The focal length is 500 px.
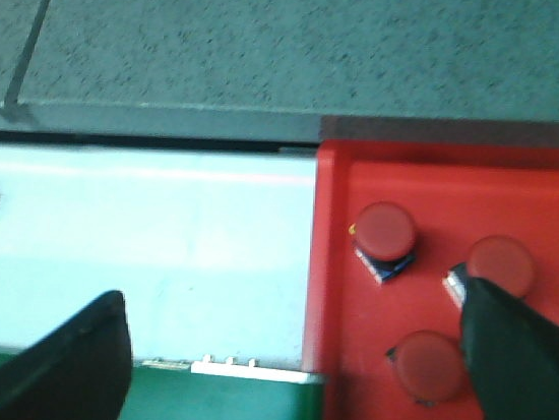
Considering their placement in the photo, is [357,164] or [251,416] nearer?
[251,416]

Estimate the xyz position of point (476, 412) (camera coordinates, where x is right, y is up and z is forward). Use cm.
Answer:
(13.0, -13.3, 33.6)

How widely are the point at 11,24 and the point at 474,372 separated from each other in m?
0.401

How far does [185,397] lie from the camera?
0.995 ft

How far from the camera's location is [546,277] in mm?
354

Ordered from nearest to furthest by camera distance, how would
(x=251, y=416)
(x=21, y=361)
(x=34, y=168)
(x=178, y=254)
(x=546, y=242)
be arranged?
1. (x=21, y=361)
2. (x=251, y=416)
3. (x=546, y=242)
4. (x=178, y=254)
5. (x=34, y=168)

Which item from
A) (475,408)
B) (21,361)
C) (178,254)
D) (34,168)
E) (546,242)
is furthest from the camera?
(34,168)

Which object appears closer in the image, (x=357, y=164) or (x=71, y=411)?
(x=71, y=411)

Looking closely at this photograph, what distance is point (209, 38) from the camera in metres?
0.349

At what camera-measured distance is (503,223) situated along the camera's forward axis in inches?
14.54

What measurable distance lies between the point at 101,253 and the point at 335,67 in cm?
24.0

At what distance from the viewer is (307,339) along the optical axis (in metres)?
0.339

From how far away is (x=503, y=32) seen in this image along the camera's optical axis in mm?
318

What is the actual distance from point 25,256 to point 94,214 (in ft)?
0.210

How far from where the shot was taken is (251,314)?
0.380 metres

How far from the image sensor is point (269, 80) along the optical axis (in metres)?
0.331

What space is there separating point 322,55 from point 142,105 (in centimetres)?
12.6

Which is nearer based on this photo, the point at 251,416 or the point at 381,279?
the point at 251,416

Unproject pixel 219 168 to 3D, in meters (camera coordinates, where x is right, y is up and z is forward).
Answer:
(-0.051, 0.035, 0.422)

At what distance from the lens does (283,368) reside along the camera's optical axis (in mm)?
365

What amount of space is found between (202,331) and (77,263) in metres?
0.120

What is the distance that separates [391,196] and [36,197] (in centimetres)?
30.1

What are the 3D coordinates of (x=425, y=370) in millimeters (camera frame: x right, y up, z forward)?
(80, -88, 280)
